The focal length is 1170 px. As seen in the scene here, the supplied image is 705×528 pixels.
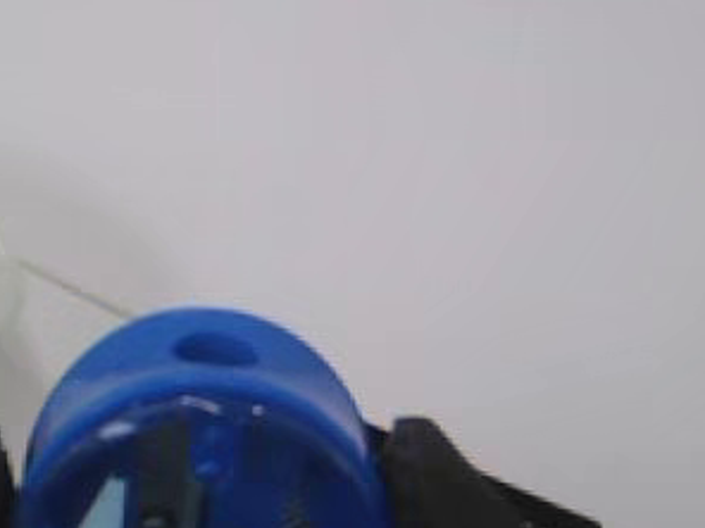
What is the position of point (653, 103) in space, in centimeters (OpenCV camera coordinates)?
(12.8, -7.0, 52.2)

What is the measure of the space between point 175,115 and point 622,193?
184 mm

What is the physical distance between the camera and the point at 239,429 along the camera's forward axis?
101 mm

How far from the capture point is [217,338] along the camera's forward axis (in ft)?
0.372

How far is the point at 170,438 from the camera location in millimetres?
100

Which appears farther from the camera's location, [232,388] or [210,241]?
[210,241]

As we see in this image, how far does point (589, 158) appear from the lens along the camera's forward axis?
492 mm

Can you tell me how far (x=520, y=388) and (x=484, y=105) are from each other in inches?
6.18

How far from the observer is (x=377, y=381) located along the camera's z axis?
39.5cm

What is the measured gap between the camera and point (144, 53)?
0.522m

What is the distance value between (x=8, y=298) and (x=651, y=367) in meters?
0.214

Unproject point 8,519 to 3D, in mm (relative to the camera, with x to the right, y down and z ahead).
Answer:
(-30, 23, 102)

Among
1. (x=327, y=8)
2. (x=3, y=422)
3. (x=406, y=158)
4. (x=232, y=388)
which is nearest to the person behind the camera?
(x=232, y=388)

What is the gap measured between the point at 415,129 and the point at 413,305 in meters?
0.103

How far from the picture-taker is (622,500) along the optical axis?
1.215 feet

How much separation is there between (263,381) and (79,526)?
2.0 centimetres

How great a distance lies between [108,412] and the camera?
100 mm

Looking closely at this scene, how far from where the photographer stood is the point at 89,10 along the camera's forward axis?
54.2 cm

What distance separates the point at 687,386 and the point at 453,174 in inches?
4.89

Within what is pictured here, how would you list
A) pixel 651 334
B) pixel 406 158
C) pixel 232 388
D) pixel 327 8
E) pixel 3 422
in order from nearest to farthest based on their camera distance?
pixel 232 388, pixel 3 422, pixel 651 334, pixel 406 158, pixel 327 8

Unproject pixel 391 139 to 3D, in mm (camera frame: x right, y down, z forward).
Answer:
(16, -52, 490)

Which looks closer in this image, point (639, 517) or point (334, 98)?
point (639, 517)

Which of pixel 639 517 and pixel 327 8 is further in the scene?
pixel 327 8
